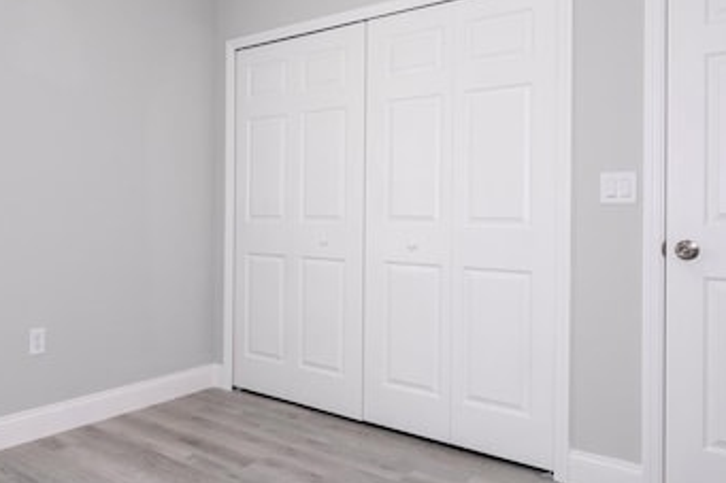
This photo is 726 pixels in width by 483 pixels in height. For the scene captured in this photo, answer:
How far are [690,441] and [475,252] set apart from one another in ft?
3.32

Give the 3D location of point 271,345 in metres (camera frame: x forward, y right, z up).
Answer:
(3.61, -0.55, -0.60)

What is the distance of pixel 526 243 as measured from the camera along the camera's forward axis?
111 inches

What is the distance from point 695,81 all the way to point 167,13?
257 cm

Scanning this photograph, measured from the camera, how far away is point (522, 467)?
2.85 m

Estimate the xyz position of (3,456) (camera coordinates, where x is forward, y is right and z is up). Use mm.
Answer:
(2523, -1569, -945)

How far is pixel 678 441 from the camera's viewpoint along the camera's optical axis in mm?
2558

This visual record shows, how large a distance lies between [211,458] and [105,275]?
1.11 metres

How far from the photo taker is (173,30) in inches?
136

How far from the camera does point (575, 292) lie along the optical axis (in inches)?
106

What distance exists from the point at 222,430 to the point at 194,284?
99 cm

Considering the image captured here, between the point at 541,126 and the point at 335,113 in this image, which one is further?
the point at 335,113

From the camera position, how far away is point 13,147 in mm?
2604

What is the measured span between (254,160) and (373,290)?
3.53 feet

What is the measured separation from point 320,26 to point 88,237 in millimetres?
1660

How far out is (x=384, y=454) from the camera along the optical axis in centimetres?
289

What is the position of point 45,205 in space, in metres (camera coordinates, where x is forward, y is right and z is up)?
(2.77, -1.53, 0.17)

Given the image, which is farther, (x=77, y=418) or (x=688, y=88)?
(x=77, y=418)

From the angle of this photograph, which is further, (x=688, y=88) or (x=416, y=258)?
(x=416, y=258)

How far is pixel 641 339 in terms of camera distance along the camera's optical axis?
259 centimetres

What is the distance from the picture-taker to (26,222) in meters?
2.68
